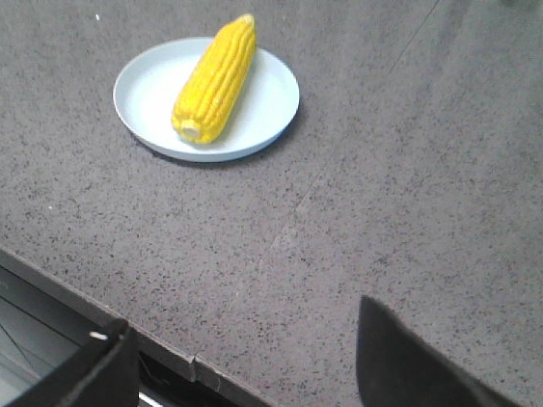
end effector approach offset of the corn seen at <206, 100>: 33.6 centimeters.
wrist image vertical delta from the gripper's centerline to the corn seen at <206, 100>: Up: 2.2 centimeters.
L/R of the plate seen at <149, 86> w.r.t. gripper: Left.
